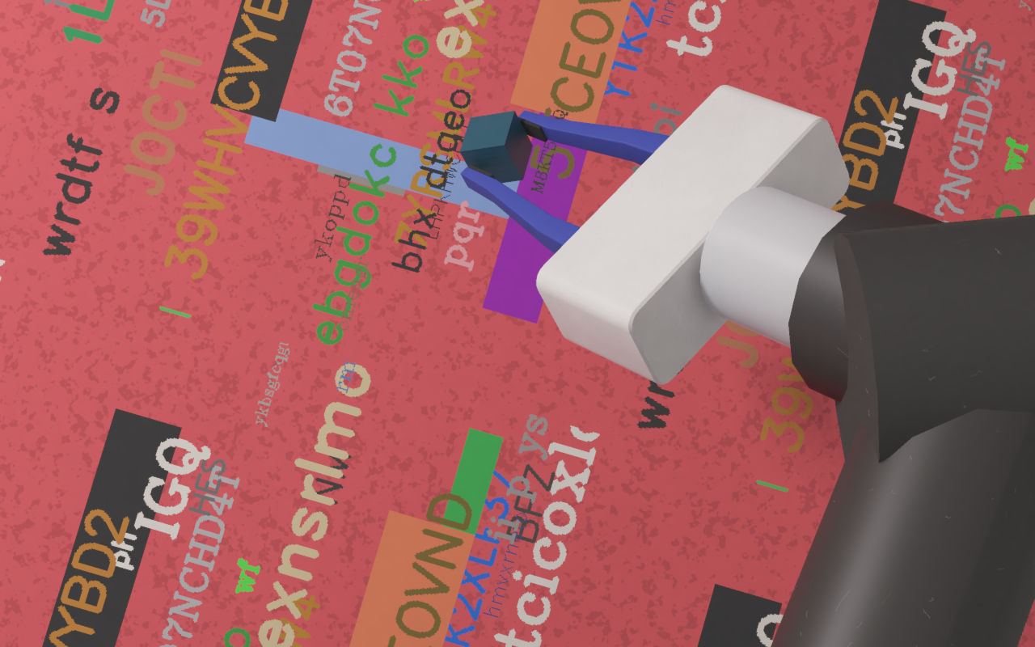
What distance separates the cube seen at (497, 145) from the camera?
Answer: 99.8 cm
What distance separates the spot at (264, 451) from the camera?
Answer: 116.0 cm
What distance separates the spot at (732, 329) from the camera?
Answer: 116.6 cm
What distance separates the spot at (786, 121) from the camera?
Answer: 91.8 cm
What distance separates the spot at (557, 80) from the camera?
Answer: 117.9 cm
What distance separates the spot at (687, 386) from the camera?
Answer: 116.3 cm
Can you tell me which is farther away, the spot at (847, 208) or the spot at (666, 200)?
Answer: the spot at (847, 208)
